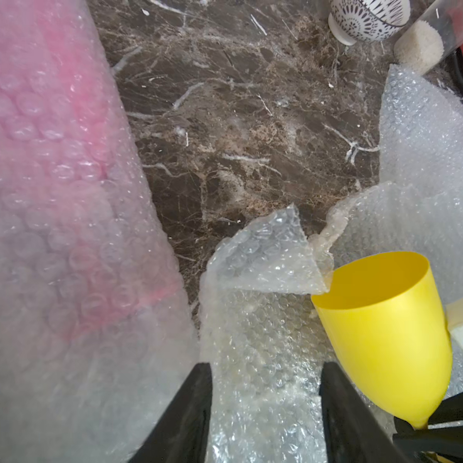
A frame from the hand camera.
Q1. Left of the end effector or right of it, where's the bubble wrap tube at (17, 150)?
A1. left

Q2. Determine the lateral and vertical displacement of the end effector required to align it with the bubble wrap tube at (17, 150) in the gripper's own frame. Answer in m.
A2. left 0.098 m, up 0.068 m

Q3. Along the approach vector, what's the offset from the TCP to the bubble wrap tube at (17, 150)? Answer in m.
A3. 0.043 m

